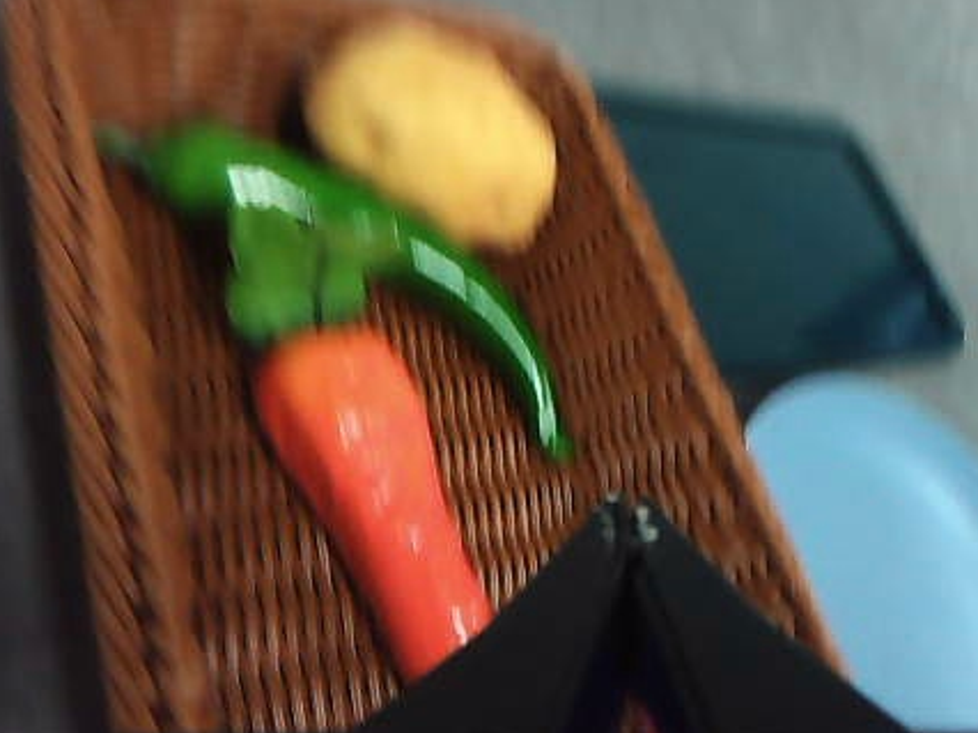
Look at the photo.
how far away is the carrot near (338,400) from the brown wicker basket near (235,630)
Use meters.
0.07 meters
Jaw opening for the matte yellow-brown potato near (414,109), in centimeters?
9 centimeters
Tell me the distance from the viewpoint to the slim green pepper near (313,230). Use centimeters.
33 centimeters
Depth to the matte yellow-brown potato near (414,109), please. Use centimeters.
34 centimeters
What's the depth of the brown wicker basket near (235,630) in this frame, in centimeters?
28 centimeters
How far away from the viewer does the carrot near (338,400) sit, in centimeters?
29 centimeters
